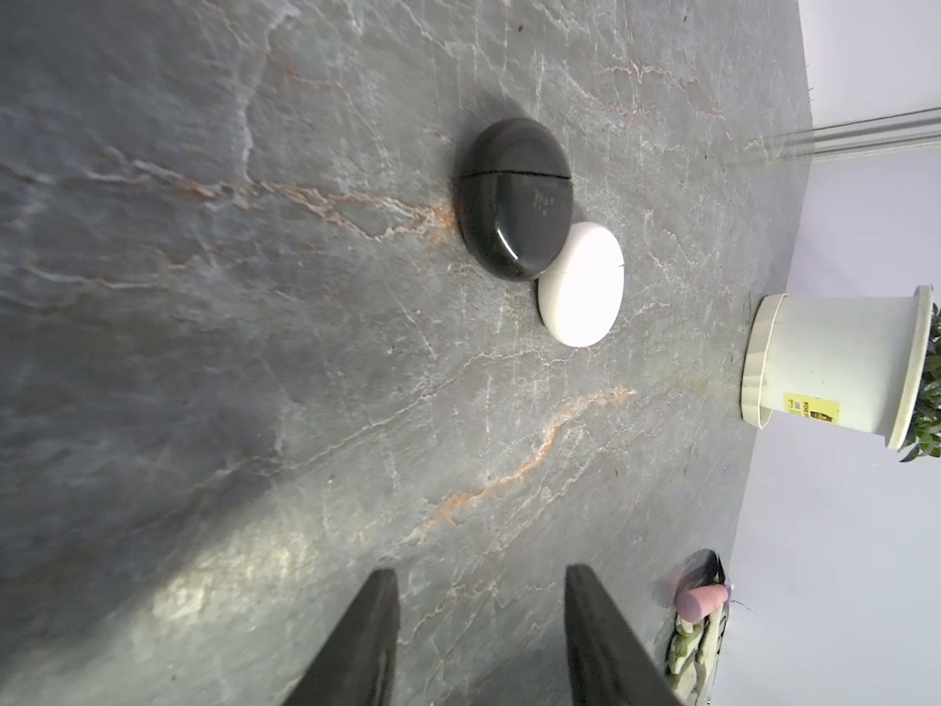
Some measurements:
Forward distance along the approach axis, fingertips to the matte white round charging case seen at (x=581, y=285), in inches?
3.9 in

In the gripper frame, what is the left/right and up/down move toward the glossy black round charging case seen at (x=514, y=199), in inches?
Right by 0.6 in, then up by 2.8 in

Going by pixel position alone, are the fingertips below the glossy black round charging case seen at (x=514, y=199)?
Yes

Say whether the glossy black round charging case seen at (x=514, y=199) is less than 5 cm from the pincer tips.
No

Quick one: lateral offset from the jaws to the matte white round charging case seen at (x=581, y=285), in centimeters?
Right by 4.5 cm

